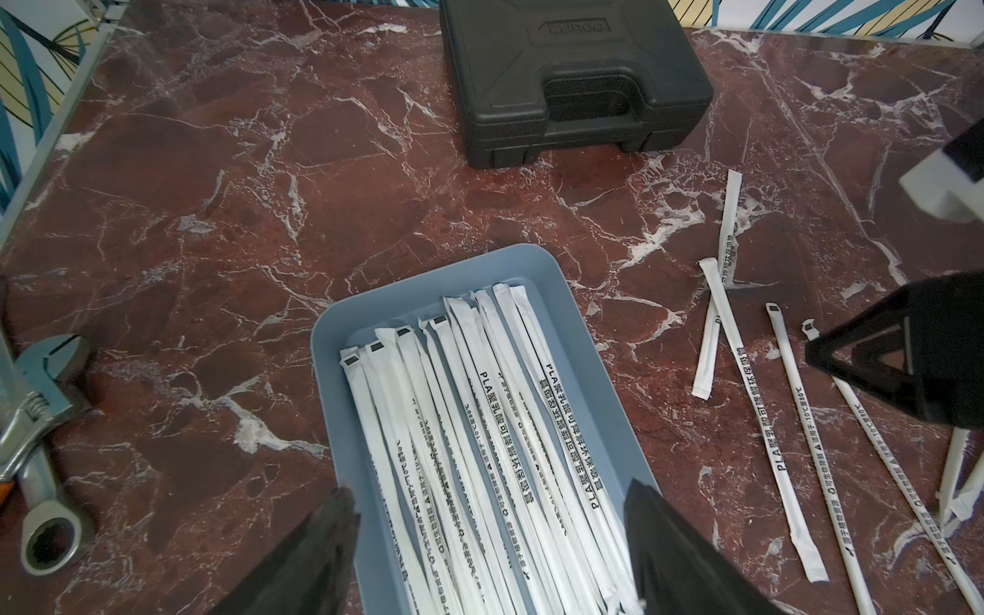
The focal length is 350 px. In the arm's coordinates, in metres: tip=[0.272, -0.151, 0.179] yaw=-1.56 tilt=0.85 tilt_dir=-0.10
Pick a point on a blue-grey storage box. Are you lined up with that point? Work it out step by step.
Blue-grey storage box: at (391, 306)
Going straight down, the gripper lands at: (464, 471)
Offset right in the picture: about -0.060 m
Offset up in the picture: about 0.110 m
Picture right, in the arm's axes = (cos(yaw), sin(yaw)) = (cos(-1.56), sin(-1.56)) = (0.011, -1.000)
Picture up, in the arm's axes = (-sin(yaw), cos(yaw)) = (1.000, 0.011)
Move = offset right * picture right + offset up * picture up = -0.060 * (0.011, -1.000) + 0.110 * (1.000, 0.011) = (0.109, 0.061) m
Target = tip + move = (0.272, -0.151) + (0.109, 0.061) = (0.381, -0.090) m
Length of the move = sqrt(0.109^2 + 0.061^2) = 0.125 m
Lined up (within 0.02 m)? 0.125 >= 0.02, so no
